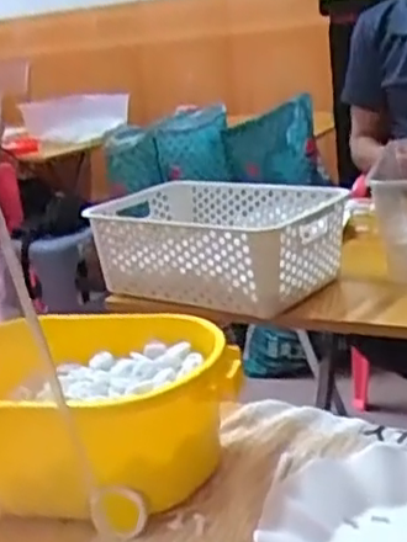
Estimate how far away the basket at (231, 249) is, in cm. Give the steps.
Edges: (82, 214), (343, 226)
Physical size ≈ 34.3 cm
Size in pixels = √((343 − 82)² + (226 − 214)²) = 261 px
Focal length ≈ 800 px
Distance from the camera = focal length × physical size ÷ size in pixels = 800 × 34.3 ÷ 261 = 105.1 cm
